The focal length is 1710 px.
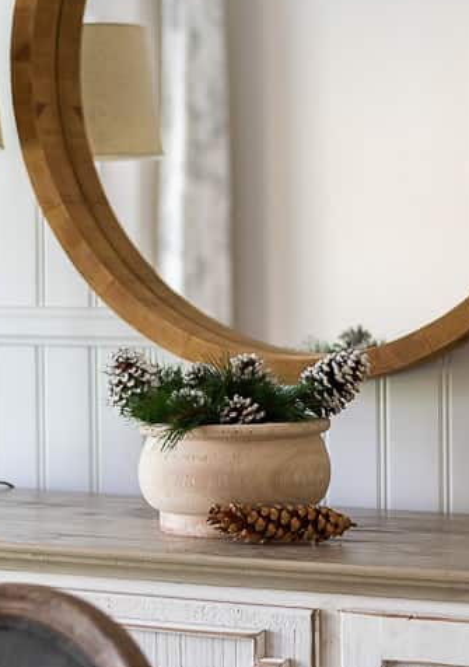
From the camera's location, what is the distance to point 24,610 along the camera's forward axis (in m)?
1.32

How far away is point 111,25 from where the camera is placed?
8.37 feet

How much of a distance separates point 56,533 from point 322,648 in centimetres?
41

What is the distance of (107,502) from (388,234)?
0.55 meters

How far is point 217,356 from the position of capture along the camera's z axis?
7.83 feet

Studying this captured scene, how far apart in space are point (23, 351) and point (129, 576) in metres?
0.71

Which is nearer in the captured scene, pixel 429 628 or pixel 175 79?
pixel 429 628

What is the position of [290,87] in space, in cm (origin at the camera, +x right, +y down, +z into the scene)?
(8, -35, 242)

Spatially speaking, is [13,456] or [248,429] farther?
[13,456]

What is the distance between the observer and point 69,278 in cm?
261

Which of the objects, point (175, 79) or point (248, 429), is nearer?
point (248, 429)

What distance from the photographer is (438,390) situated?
7.72 feet

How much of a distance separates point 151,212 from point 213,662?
79 cm

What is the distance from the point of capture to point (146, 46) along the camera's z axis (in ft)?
8.26

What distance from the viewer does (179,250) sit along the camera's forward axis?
251 cm

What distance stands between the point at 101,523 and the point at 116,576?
0.63 feet

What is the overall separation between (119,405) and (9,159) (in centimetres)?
64

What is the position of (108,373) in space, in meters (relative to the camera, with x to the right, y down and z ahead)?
(-0.16, 0.05, 2.16)

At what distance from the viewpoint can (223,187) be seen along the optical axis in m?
2.45

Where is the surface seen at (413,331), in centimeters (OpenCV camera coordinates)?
(25, 0, 234)

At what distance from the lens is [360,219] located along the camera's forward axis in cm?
238
